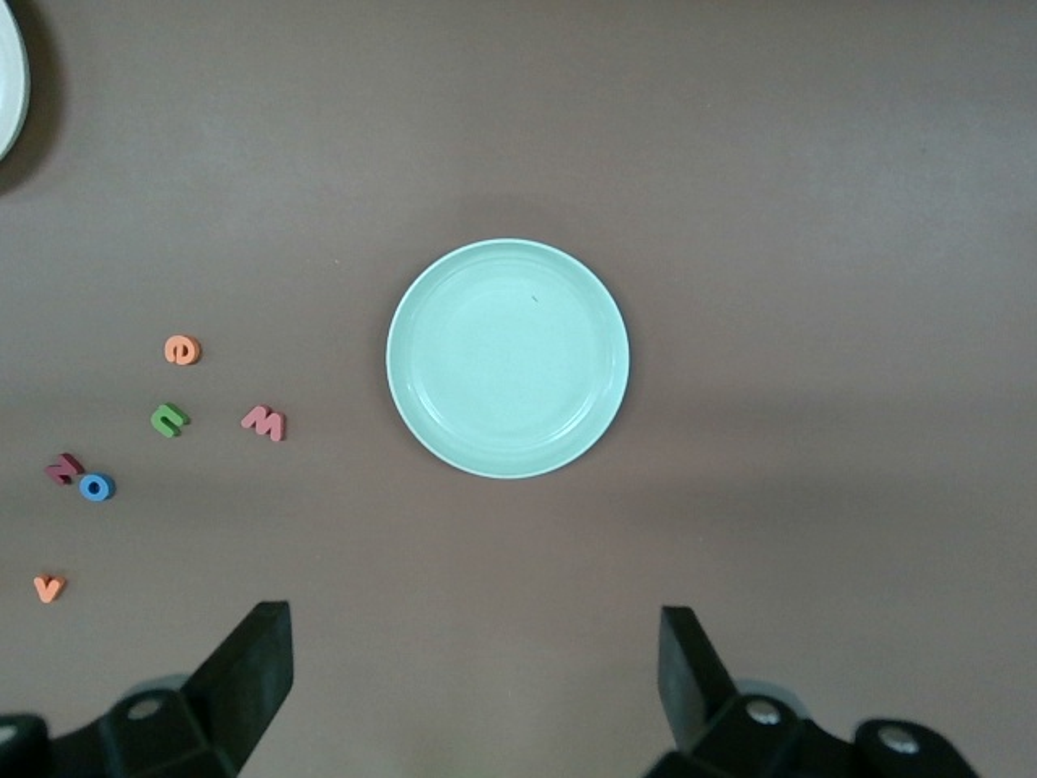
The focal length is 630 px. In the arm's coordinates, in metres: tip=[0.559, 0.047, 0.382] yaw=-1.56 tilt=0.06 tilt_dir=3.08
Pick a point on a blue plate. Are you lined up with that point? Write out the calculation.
Blue plate: pixel (509, 352)
Spot straight below the gripper: (507, 384)
Gap right in the picture ≈ 0.001 m
Gap up in the picture ≈ 0.028 m
Picture right, in the arm's axes = (cos(yaw), sin(yaw)) = (cos(-1.56), sin(-1.56)) = (0.011, -1.000)
Picture up, in the arm's axes = (-sin(yaw), cos(yaw)) = (1.000, 0.011)
Move = gap right * picture right + gap up * picture up = 0.001 * (0.011, -1.000) + 0.028 * (1.000, 0.011) = (0.028, -0.001) m
Target = tip + move = (0.559, 0.047) + (0.028, -0.001) = (0.587, 0.046) m
Distance to move = sqrt(0.028^2 + (-0.001)^2) = 0.028 m
Lined up (within 0.02 m)? 0.028 >= 0.02, so no
